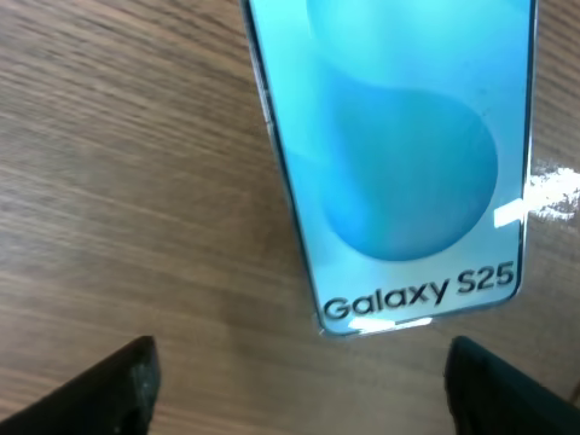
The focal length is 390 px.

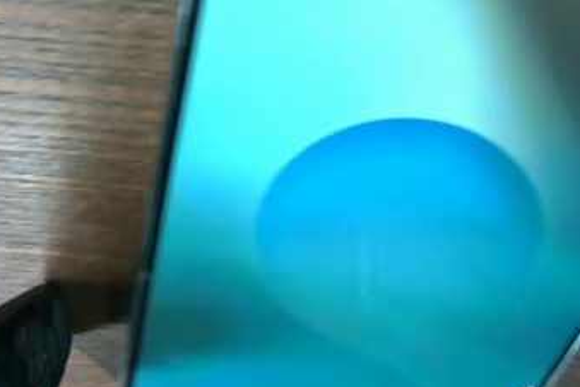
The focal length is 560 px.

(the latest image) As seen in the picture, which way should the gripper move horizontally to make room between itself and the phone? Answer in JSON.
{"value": "left"}

